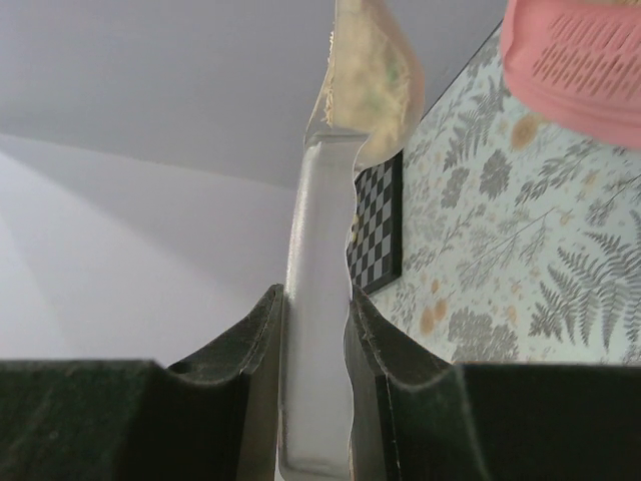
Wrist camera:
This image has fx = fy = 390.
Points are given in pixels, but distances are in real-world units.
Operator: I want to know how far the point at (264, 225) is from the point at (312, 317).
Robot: Around 90.0 cm.
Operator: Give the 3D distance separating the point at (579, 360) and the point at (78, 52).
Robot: Around 81.7 cm.
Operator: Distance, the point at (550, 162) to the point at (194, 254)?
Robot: Around 77.7 cm.
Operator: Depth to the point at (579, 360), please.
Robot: Around 32.6 cm.
